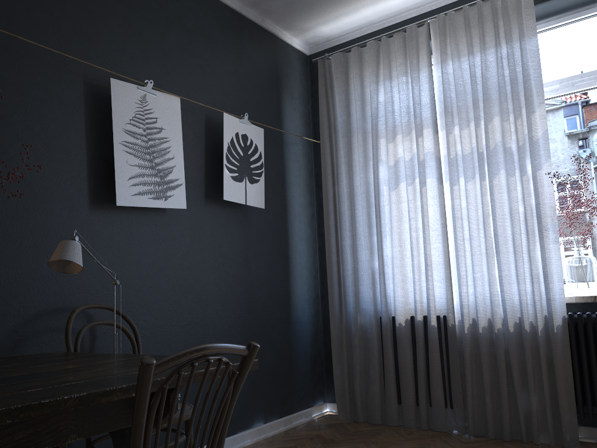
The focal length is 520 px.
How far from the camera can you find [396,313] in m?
3.57

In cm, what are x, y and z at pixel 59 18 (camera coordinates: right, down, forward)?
(-117, -105, 254)

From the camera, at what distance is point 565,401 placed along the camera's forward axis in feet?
9.56

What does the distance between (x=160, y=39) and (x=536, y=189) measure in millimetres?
2406

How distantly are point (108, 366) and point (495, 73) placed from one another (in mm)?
2911

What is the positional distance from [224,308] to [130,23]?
1.76 m

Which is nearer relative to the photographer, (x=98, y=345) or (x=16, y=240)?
(x=16, y=240)

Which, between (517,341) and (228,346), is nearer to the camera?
(228,346)

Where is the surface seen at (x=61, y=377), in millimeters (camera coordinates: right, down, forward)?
(-628, 383, 1369)

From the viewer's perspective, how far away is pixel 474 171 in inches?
131

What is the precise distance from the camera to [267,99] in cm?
387

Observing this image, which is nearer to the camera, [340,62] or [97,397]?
[97,397]

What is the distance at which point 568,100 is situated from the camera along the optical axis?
341cm

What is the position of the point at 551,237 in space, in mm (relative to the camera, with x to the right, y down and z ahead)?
(1485, 32, 3037)

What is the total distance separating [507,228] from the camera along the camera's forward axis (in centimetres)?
320

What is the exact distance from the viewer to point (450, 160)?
3.39 meters

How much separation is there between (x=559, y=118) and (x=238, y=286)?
2401 millimetres

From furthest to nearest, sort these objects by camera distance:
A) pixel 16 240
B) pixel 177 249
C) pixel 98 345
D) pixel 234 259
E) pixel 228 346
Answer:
1. pixel 234 259
2. pixel 177 249
3. pixel 98 345
4. pixel 16 240
5. pixel 228 346

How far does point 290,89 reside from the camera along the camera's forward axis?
4.14 meters

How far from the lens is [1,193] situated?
222 centimetres

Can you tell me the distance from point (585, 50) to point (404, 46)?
117 cm

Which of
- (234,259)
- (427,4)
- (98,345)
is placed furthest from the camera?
(427,4)

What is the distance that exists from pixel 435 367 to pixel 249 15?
279 cm
